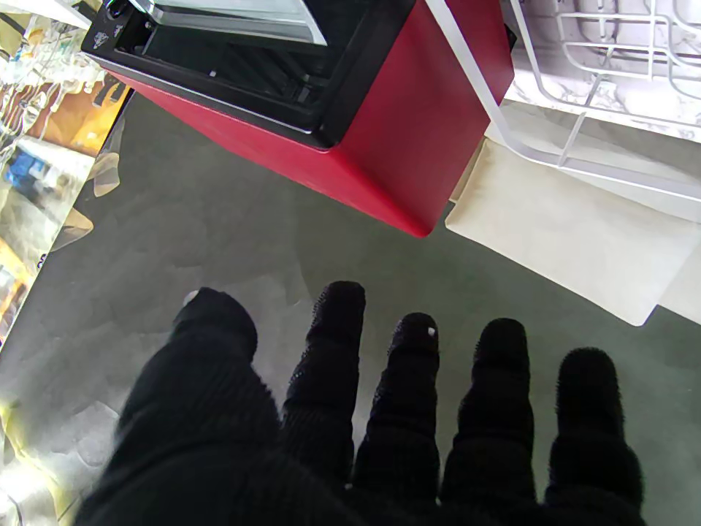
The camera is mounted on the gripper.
Is the spot at <677, 147> at a shallower depth than the spot at <368, 123>? (yes/no)
Answer:
No.
Need depth of the spot at <8, 37> from the camera. (in cm) Just the number.
Answer:
229.3
I want the one farther from the camera, the spot at <131, 191> or the spot at <480, 264>.
Answer:
spot at <131, 191>
depth from camera for the spot at <476, 262>
(in cm) Just the number.
Answer:
58.6
